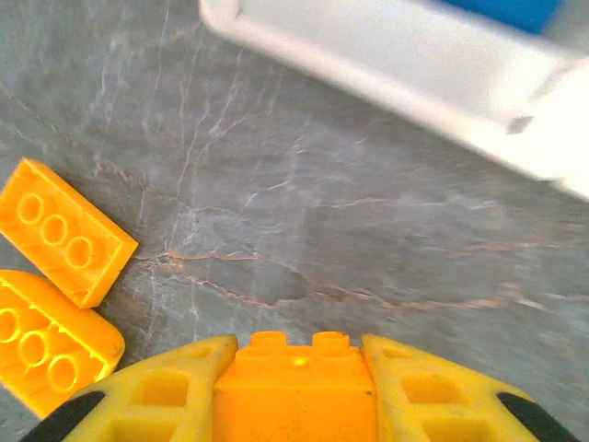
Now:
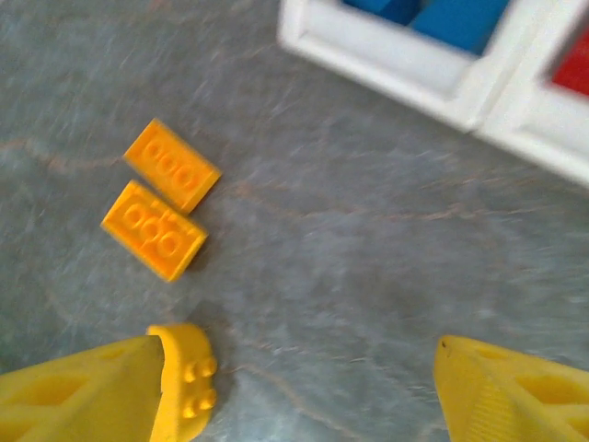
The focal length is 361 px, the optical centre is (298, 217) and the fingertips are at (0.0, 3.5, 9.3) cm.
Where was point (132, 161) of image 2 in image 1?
[1, 226]
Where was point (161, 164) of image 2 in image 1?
[46, 228]
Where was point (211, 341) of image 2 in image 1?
out of view
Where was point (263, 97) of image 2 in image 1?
[193, 110]
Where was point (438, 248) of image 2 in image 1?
[486, 357]
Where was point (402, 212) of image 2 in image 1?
[424, 298]
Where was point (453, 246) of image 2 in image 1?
[509, 354]
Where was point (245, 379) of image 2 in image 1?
out of view
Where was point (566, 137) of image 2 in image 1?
out of view
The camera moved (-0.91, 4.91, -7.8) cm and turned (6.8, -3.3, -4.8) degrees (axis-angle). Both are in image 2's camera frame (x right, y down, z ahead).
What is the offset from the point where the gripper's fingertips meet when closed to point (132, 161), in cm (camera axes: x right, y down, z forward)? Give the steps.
Same point in image 1: (1, 226)
Lens distortion: small
With the camera's turn undone = (1, 226) rotated by (-6.8, 3.3, 4.8) degrees = (31, 245)
Parallax in x = 31 - 132 = -101 px
Pixels from centre = 31 - 298 = -267 px
Depth = (focal length * move right - pixels from centre * move ahead) / parallax = (361 * (-0.91) - (-267) * (-7.8)) / (-101) = (-328.51 - 2082.6) / (-101) = -2411.11 / (-101) = 23.9 cm
Right of the camera = (x - centre x) * depth / focal length = (132 - 298) * 23.9 / 361 = -11.0 cm
Down from the camera = (y - centre y) * depth / focal length = (161 - 217) * 23.9 / 361 = -3.7 cm
From the fingertips = (right, down, depth) - fingertips = (-11.0, -3.7, 23.9) - (0.0, 3.5, 9.3) = (-11.0, -7.2, 14.6) cm
Between the fingers? no
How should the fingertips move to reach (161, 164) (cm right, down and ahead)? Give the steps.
Same point in image 1: (46, 228)
Lens distortion: small
With the camera's turn undone = (46, 228) rotated by (-6.8, 3.3, 4.8) degrees = (72, 250)
Parallax in x = 72 - 161 = -89 px
Pixels from centre = 72 - 298 = -226 px
Depth = (focal length * move right - pixels from centre * move ahead) / parallax = (361 * (-0.91) - (-226) * (-7.8)) / (-89) = (-328.51 - 1762.8) / (-89) = -2091.31 / (-89) = 23.5 cm
Right of the camera = (x - centre x) * depth / focal length = (161 - 298) * 23.5 / 361 = -8.9 cm
Down from the camera = (y - centre y) * depth / focal length = (164 - 217) * 23.5 / 361 = -3.5 cm
From the fingertips = (right, down, depth) - fingertips = (-8.9, -3.5, 23.5) - (0.0, 3.5, 9.3) = (-8.9, -7.0, 14.2) cm
Between the fingers? no
